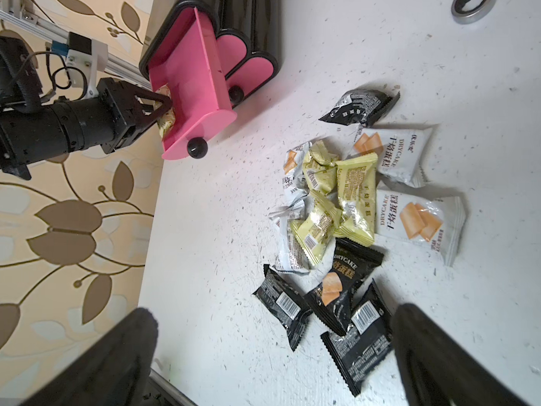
Is the fingertip distance to the white cookie packet near column 414, row 220 shorter than 90 millimetres? True or false?
Answer:
False.
Give me the depth of the yellow packet near column 315, row 231. I need it in millimeters.
Answer:
302 millimetres.
Align with the yellow packet near column 315, row 231: left or right?
Answer:
Right.
